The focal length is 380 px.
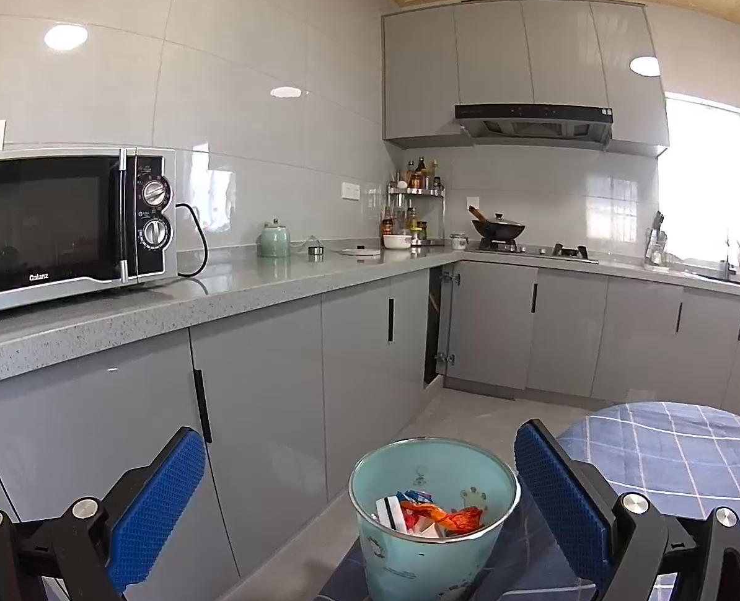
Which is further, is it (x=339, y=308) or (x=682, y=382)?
(x=682, y=382)

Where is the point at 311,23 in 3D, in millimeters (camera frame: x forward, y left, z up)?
(1574, 281, 1428)

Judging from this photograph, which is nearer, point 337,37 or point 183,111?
point 183,111

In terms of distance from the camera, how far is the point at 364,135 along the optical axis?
2.143 m

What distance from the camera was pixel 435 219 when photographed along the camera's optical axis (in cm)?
258.5

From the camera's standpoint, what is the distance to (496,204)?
238.3 centimetres

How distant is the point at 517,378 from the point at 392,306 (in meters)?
1.054

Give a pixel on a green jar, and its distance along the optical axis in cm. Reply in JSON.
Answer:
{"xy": [275, 239], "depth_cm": 144.9}

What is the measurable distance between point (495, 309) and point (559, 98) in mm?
1293

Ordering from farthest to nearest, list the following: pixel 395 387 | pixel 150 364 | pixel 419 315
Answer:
pixel 419 315 → pixel 395 387 → pixel 150 364

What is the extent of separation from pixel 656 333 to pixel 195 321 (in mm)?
2003

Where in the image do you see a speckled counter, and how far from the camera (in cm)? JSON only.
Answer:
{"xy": [126, 309], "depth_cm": 48.9}

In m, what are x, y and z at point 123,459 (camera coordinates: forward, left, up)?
(0.482, 0.395, -0.251)

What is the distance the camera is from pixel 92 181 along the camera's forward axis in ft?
1.693

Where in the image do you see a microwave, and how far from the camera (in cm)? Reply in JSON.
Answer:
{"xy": [51, 228], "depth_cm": 46.0}

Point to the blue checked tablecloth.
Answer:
(689, 470)

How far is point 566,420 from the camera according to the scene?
5.686ft

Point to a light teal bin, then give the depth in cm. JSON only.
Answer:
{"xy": [431, 557], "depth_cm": 35.3}

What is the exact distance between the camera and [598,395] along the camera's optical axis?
175.3 cm

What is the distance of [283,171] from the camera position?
158.6 cm

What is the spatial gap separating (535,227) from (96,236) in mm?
2357

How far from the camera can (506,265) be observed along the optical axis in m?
1.892
